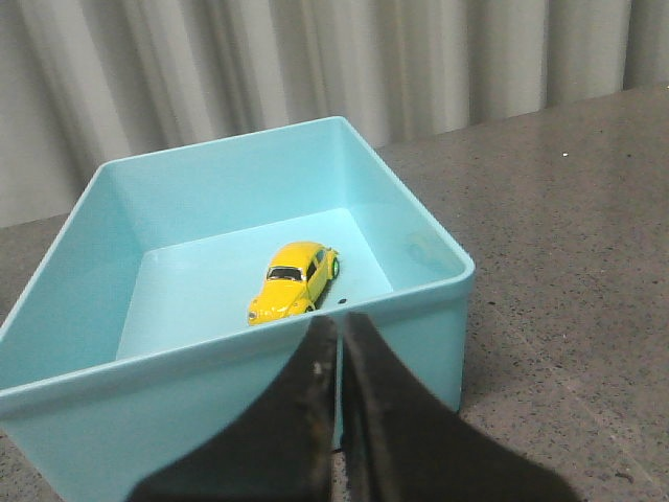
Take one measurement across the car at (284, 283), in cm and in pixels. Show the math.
Actual size ≈ 4.4 cm
Endpoints: (265, 274), (317, 299)
Size in the image = √((317 - 265)² + (299 - 274)²) = 58 px
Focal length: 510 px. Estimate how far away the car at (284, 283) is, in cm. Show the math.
Depth = focal length × actual size / size in the image = 510 × 4.4 / 58 = 38.7 cm
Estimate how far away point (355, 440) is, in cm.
7.9
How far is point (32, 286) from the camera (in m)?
0.299
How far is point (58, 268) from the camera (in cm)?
33.5
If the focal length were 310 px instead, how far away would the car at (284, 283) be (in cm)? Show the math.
Depth = focal length × actual size / size in the image = 310 × 4.4 / 58 = 23.5 cm
